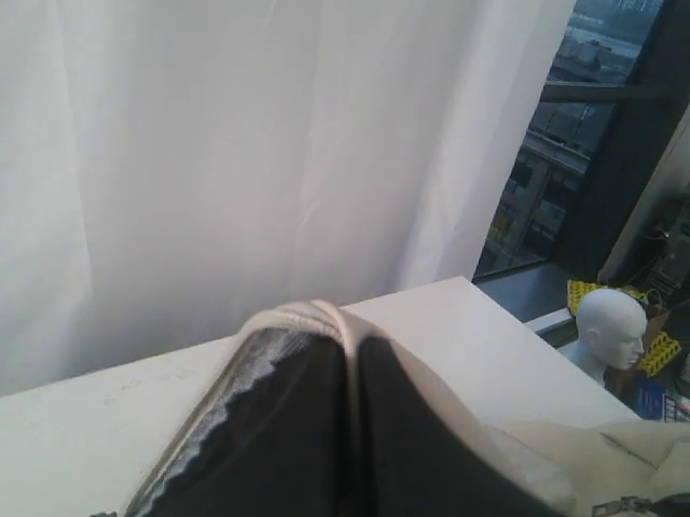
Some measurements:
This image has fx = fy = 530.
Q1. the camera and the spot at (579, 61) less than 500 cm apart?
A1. yes

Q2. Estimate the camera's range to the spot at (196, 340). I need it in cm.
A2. 67.1

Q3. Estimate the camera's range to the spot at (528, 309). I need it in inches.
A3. 82.1

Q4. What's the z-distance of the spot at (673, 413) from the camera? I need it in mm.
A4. 1447

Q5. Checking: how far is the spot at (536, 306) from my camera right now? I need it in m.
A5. 2.123

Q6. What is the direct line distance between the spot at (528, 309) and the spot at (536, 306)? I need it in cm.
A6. 5.8

